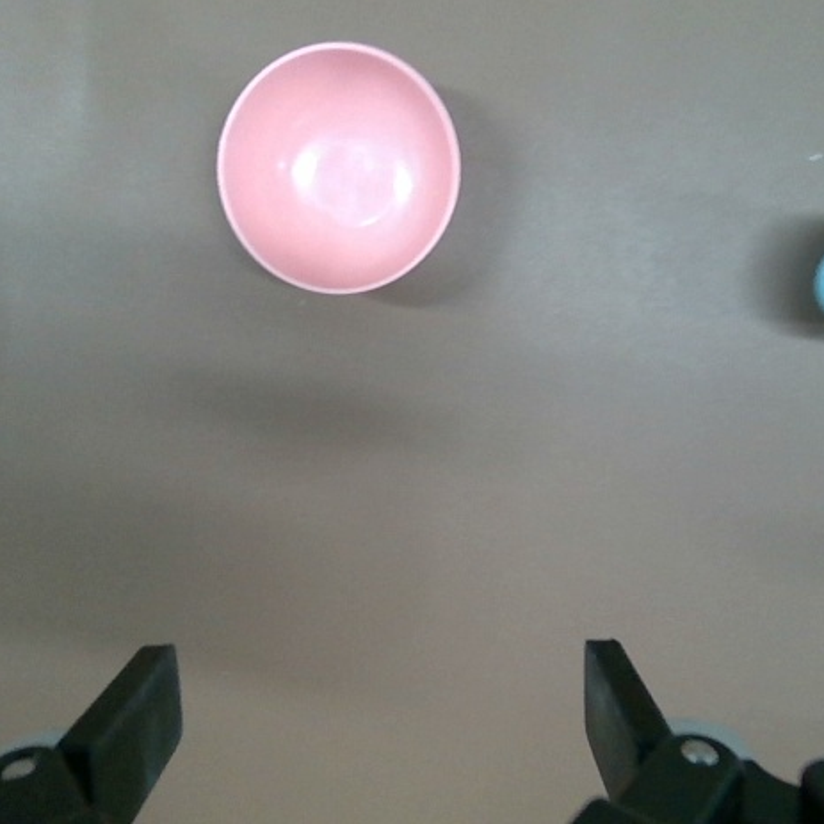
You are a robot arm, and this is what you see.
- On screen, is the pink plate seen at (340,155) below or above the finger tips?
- Above.
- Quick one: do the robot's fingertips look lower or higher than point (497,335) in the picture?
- Lower.
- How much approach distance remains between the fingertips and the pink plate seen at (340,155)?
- 286 millimetres.
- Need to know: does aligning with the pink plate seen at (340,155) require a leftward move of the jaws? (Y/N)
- Y.
